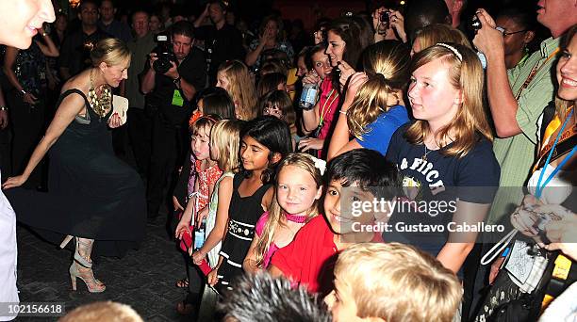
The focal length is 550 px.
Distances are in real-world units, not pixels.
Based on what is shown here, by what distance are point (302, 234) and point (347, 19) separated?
2.05m

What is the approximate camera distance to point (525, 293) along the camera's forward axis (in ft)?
7.38

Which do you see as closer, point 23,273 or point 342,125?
point 342,125

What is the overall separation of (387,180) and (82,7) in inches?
226

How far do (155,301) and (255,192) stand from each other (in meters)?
1.40

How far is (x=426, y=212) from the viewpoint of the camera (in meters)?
2.45

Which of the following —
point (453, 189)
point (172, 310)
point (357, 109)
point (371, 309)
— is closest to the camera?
point (371, 309)

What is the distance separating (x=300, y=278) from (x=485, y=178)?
913mm

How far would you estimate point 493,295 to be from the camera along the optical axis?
243cm

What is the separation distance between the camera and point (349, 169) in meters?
2.45

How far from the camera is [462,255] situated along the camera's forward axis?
7.72 ft

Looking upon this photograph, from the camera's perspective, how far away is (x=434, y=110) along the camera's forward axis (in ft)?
8.11

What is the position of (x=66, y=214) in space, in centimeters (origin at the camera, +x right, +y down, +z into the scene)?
(-171, 41, 425)

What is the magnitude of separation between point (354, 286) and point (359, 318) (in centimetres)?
10

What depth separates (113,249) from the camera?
14.8 ft

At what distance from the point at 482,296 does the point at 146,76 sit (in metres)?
4.17

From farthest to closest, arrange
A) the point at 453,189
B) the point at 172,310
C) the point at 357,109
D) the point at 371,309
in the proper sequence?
1. the point at 172,310
2. the point at 357,109
3. the point at 453,189
4. the point at 371,309

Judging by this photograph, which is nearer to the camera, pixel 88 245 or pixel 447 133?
pixel 447 133

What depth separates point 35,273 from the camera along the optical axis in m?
4.40

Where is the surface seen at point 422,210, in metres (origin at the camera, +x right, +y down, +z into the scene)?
(0.60, 0.22, 2.46)

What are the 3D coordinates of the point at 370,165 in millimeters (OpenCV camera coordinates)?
(370, 19, 2471)

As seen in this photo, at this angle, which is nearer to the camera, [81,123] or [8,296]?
[8,296]

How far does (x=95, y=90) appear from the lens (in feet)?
14.0
